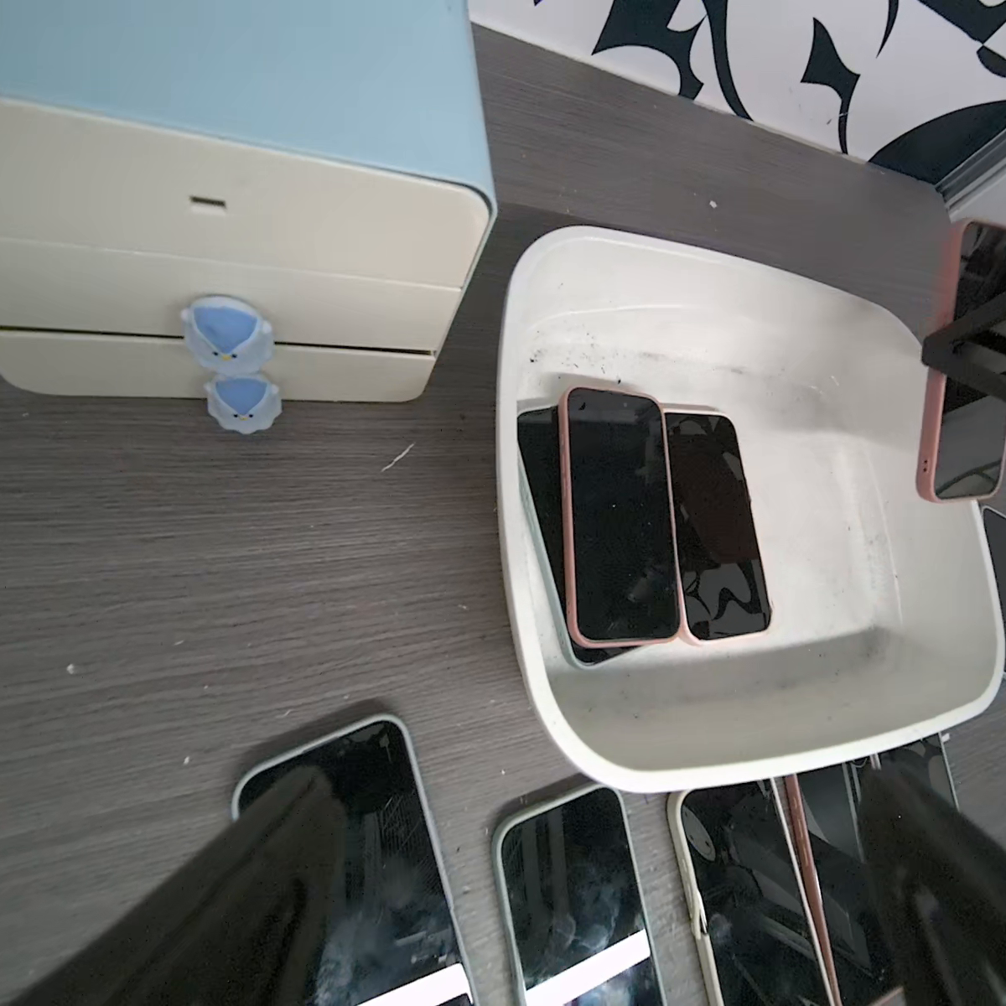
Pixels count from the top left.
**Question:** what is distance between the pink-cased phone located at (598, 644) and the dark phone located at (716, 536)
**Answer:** 11.3 centimeters

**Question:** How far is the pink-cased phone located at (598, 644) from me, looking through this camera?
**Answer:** 31.6 centimeters

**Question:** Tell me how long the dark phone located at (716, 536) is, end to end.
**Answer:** 14.5 centimeters

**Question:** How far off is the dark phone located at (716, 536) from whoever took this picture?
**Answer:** 37.7 centimeters

